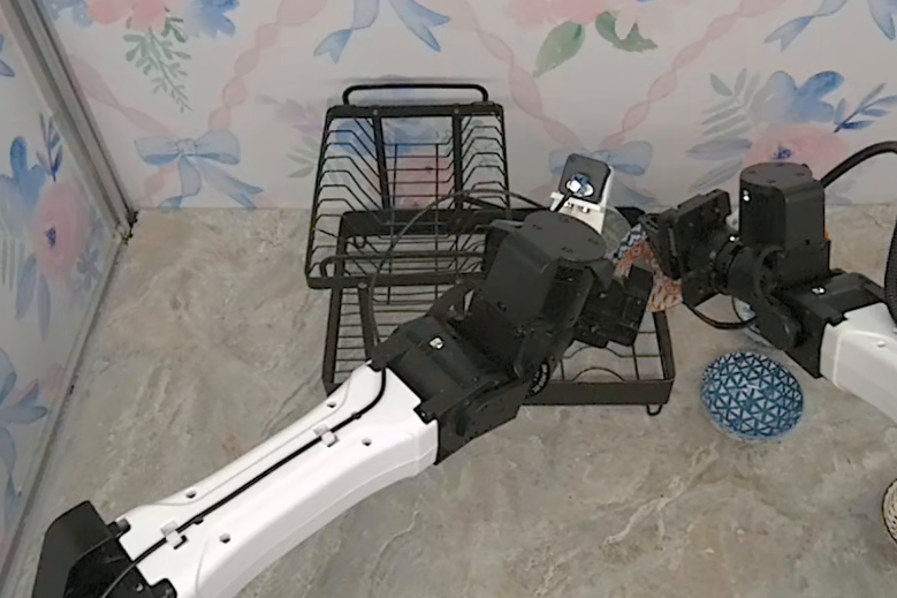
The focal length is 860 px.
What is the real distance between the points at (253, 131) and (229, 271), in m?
0.189
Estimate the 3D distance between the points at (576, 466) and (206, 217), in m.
0.638
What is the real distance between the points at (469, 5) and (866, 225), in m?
0.640
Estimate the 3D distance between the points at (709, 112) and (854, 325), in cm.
58.2
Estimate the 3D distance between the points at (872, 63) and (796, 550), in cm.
60.1
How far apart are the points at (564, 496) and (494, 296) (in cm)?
46.8
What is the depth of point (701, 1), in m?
1.011
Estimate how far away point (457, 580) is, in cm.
90.1
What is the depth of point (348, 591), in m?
0.890
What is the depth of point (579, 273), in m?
0.542
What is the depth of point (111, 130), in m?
1.145
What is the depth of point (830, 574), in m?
0.902
